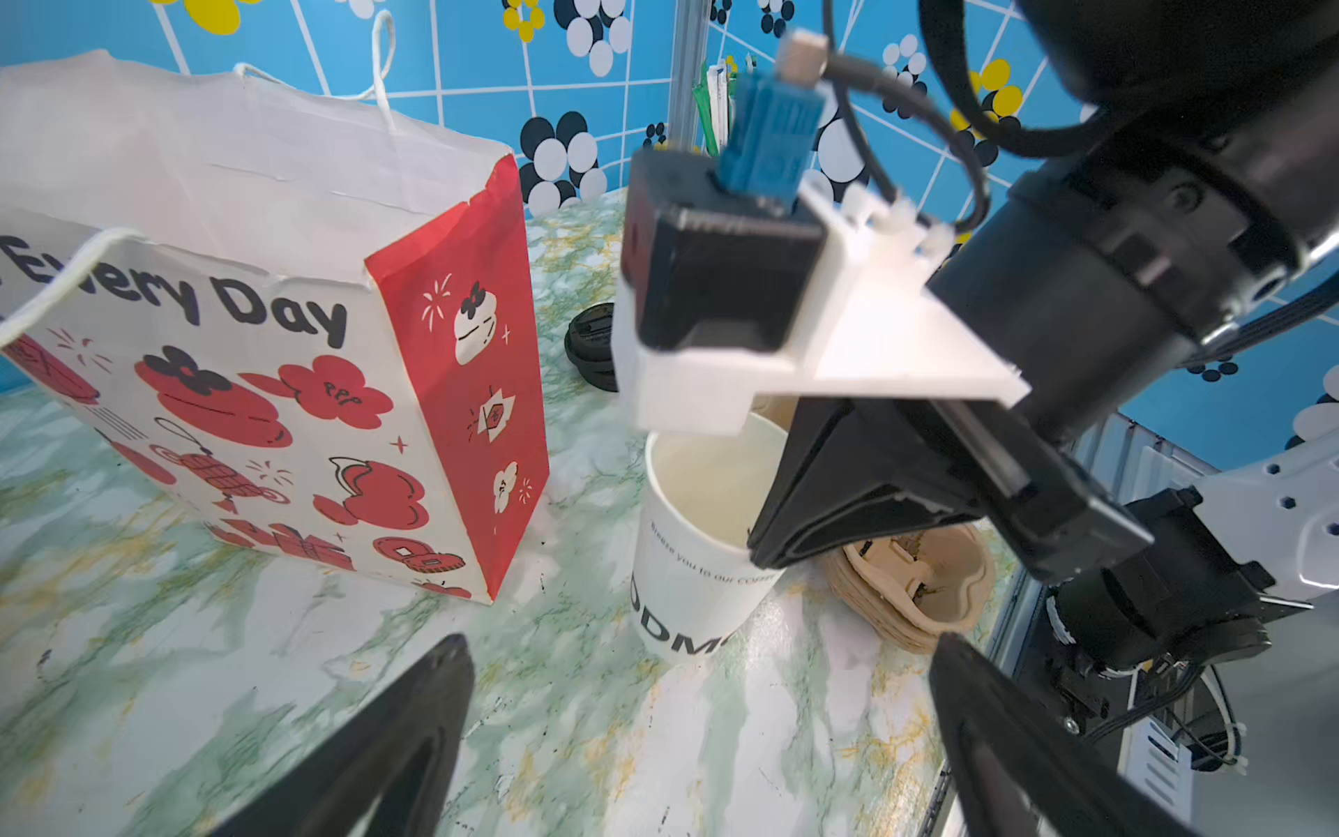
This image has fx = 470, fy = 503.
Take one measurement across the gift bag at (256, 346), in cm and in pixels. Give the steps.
True size ≈ 26.2 cm
Edges: (213, 533), (314, 96)
Size in the image = √((314 − 213)² + (533 − 96)²) = 449 px
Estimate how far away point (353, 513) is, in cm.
25.5
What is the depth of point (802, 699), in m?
0.33
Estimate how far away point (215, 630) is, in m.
0.30
